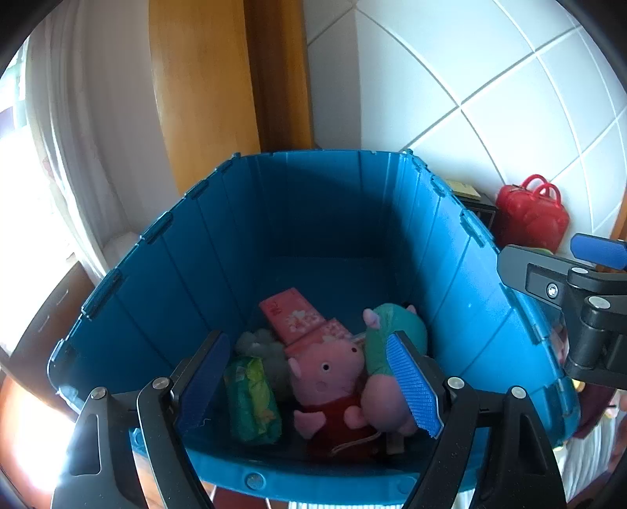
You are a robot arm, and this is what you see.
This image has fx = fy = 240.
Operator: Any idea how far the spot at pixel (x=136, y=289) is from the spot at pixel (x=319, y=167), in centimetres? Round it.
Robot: 44 centimeters
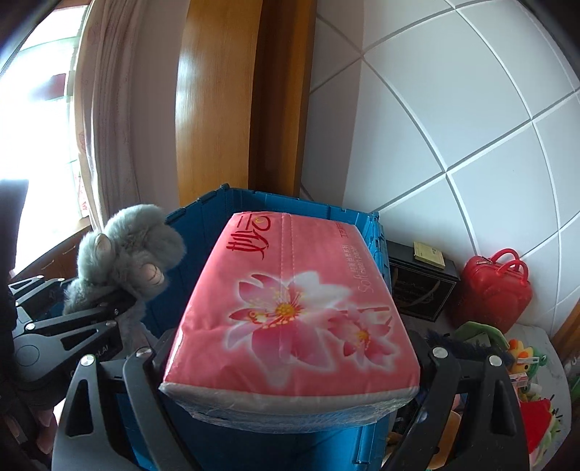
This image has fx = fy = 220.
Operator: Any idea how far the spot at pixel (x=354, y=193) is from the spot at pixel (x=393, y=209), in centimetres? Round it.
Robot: 13 centimeters
